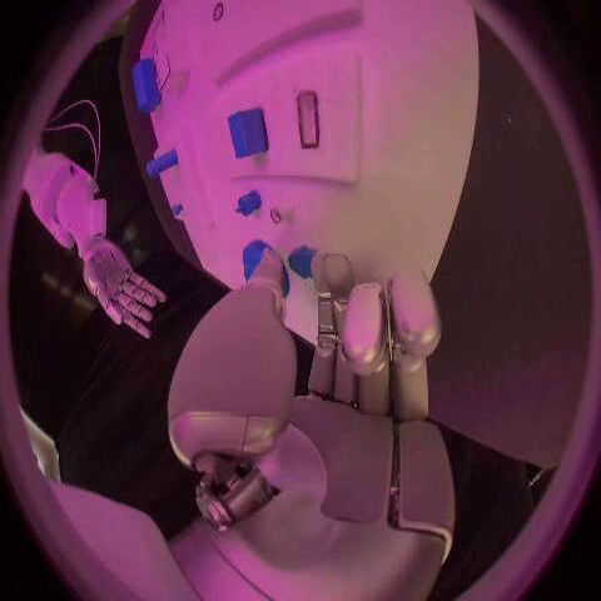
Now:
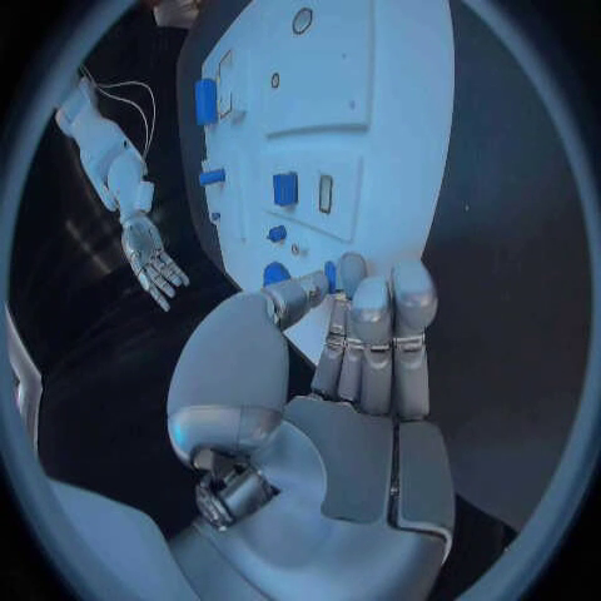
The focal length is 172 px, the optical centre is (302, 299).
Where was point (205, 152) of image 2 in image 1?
[156, 140]
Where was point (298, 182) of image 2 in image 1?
[266, 119]
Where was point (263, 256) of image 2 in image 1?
[238, 236]
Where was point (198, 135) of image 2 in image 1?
[147, 127]
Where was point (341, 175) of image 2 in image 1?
[330, 86]
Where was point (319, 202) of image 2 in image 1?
[301, 135]
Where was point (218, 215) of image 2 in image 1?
[180, 207]
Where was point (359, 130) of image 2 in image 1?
[351, 22]
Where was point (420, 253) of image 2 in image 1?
[460, 183]
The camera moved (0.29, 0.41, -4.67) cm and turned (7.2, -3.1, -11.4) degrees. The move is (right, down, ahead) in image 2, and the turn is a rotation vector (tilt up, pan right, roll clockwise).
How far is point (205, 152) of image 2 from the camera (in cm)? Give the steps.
In image 1: (156, 140)
Lens distortion: too large to triangulate
Depth: about 27.4 cm
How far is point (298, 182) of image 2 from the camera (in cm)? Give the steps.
In image 1: (266, 119)
Lens distortion: too large to triangulate
Depth: about 14.0 cm
